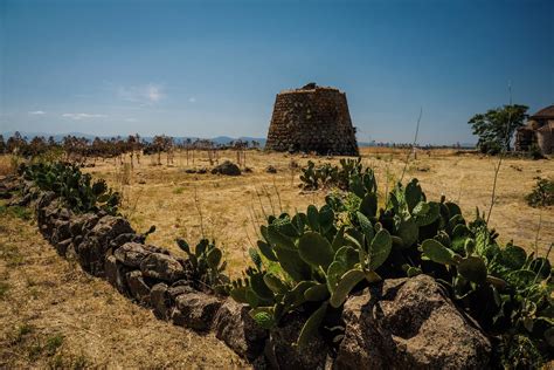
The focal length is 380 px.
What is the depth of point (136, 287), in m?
3.935
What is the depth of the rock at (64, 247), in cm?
533.2
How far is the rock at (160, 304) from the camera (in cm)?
361.9
